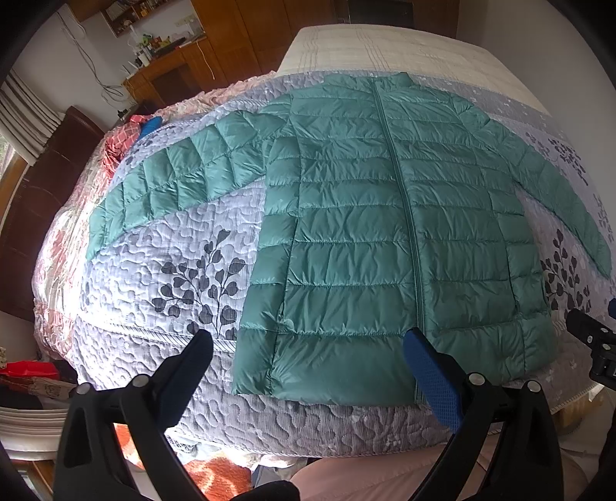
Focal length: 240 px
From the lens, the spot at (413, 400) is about 20.5 centimeters away.
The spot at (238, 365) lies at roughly 23.6 centimeters from the camera.
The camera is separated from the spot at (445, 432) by 19.5 centimeters.
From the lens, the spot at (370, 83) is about 40.1 centimeters away.
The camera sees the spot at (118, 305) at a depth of 30.7 centimeters.
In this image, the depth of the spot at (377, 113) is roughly 36.1 centimeters.
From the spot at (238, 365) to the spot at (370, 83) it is 57.7 centimeters.
